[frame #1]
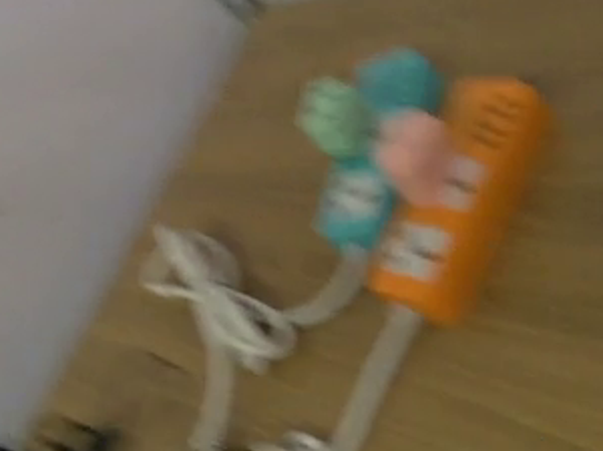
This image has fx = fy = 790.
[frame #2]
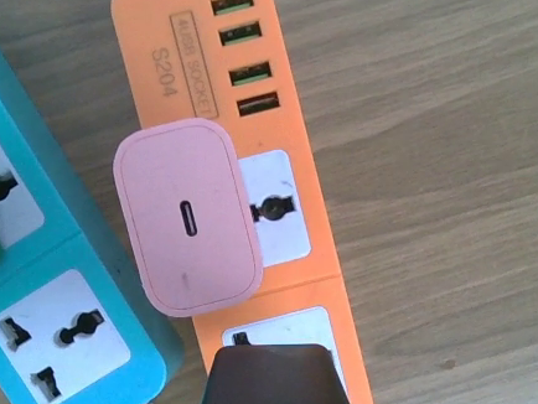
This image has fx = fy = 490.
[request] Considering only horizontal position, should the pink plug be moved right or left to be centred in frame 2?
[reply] right
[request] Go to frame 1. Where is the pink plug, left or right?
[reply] right
